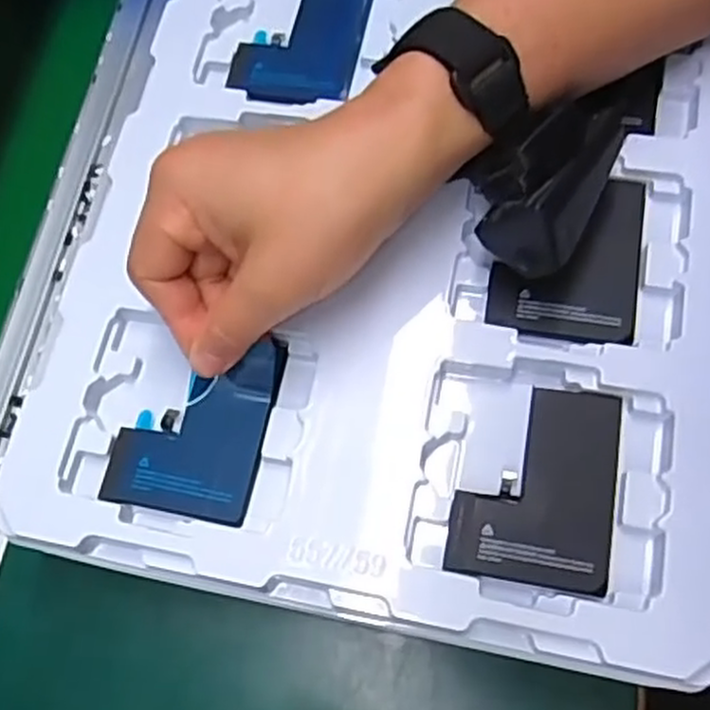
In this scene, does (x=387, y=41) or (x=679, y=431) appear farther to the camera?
(x=387, y=41)

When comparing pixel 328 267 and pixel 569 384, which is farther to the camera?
pixel 569 384

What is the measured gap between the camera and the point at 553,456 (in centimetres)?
29.5

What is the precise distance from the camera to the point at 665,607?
10.31 inches

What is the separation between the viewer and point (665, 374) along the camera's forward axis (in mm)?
293

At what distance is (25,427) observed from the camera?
309 millimetres

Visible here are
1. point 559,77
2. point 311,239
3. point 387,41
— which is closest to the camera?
point 311,239

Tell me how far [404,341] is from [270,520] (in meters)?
0.088

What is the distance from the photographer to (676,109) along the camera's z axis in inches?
13.91

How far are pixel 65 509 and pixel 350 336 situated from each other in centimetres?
13.1

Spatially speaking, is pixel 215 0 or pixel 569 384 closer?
pixel 569 384

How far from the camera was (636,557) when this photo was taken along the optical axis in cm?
27.9

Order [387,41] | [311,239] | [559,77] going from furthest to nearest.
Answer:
[387,41] > [559,77] > [311,239]

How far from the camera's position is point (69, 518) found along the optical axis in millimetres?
291

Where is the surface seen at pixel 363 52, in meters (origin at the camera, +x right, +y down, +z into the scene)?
(0.004, -0.145, 0.372)

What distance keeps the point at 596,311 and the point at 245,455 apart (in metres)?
0.154

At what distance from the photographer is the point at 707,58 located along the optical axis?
0.344 metres

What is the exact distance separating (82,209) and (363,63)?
184 mm

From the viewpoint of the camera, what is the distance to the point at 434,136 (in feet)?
0.875

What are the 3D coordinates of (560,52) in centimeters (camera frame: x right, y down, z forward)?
(7.6, -11.2, 28.7)

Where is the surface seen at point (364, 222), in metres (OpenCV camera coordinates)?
(0.003, -0.046, 0.268)

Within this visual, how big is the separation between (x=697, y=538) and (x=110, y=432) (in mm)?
229
